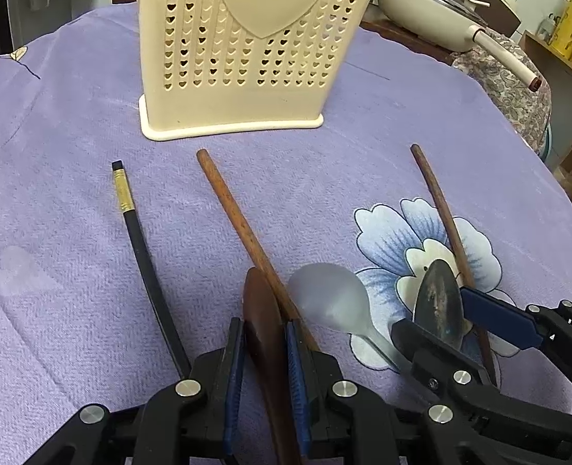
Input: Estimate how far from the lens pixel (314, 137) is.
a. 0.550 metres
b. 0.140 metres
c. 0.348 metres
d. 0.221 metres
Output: d. 0.221 metres
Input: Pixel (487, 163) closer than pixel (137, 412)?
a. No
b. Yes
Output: a. No
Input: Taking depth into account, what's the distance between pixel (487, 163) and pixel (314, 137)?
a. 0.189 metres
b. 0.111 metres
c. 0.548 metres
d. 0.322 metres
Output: a. 0.189 metres
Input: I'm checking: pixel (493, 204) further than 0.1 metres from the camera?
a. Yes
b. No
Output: a. Yes
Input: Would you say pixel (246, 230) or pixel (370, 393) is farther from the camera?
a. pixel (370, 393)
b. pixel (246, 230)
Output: b. pixel (246, 230)
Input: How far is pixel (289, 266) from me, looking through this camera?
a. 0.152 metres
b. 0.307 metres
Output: a. 0.152 metres
